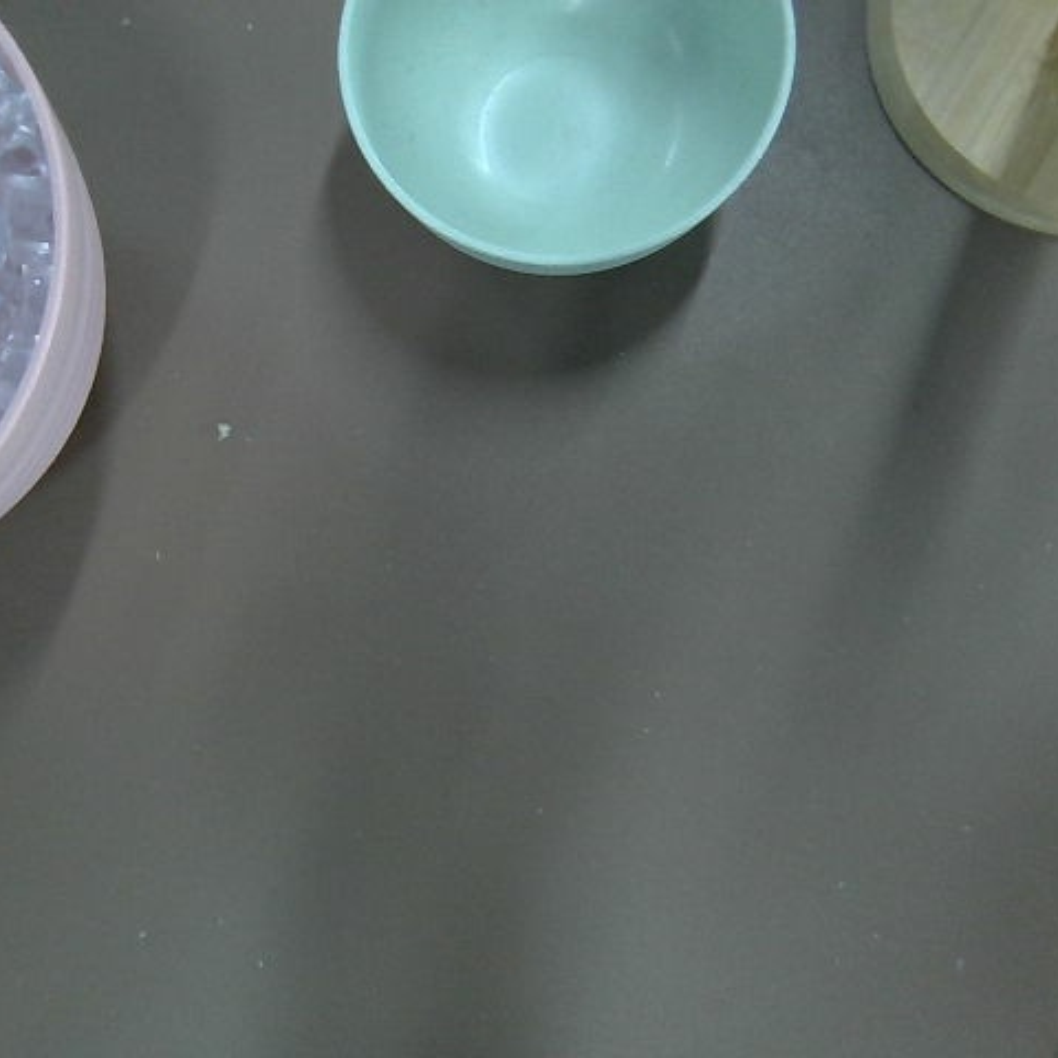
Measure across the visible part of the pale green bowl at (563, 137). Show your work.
Physical size ≈ 12.1 cm
Edges: (355, 136), (770, 136)
Size in pixels = 770 − 355 = 415 px
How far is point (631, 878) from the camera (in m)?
0.332
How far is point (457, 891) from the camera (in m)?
0.336
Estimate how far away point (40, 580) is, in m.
0.355
